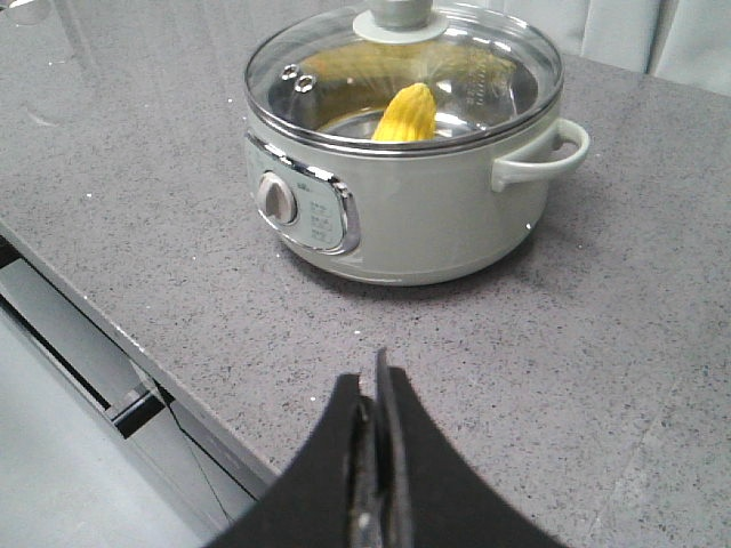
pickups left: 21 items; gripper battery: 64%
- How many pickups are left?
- 21 items
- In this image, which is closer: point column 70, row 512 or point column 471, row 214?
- Point column 471, row 214
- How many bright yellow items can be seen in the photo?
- There is one bright yellow item.
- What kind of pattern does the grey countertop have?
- Small dark speckles
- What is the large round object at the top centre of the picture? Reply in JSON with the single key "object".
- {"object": "cooking pot with a clear lid"}
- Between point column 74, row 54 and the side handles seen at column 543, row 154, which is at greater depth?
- Point column 74, row 54
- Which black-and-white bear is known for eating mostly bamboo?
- The giant panda
